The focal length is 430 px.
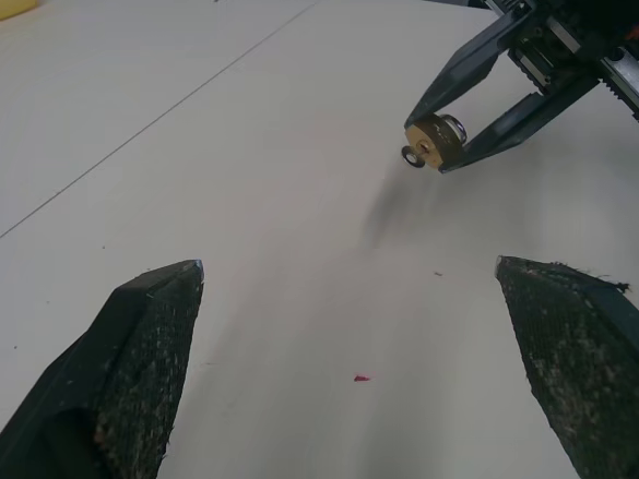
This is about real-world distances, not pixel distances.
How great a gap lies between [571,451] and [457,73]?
0.541ft

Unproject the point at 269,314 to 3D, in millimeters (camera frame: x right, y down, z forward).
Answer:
(-24, 36, 206)

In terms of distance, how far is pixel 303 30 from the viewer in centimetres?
44.6

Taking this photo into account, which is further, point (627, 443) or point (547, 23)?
point (547, 23)

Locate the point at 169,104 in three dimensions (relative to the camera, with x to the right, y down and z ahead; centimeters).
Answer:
(-11.8, -10.7, 33.6)

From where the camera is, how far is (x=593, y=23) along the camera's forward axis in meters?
0.165

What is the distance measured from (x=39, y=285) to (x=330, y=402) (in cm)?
15.7

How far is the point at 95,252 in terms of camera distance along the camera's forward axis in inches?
9.07

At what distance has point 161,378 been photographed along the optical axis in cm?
7.4

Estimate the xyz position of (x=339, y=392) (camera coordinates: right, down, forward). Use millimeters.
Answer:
(8, 65, 183)

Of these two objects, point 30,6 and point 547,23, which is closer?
point 547,23

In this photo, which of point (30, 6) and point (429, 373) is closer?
point (429, 373)

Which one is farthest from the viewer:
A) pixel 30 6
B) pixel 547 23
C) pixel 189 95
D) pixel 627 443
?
pixel 30 6

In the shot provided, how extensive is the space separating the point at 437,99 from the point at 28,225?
0.758 ft

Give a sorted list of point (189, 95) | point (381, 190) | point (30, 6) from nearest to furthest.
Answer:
point (381, 190) < point (189, 95) < point (30, 6)

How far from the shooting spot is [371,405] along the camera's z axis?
180 millimetres

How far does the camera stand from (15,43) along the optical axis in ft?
1.362

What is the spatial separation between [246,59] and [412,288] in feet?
0.936

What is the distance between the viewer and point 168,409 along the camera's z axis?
0.254 ft

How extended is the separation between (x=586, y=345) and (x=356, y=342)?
0.440 ft

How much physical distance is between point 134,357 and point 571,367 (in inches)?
2.86

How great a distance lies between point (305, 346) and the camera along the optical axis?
19.6 centimetres

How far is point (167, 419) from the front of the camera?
77mm
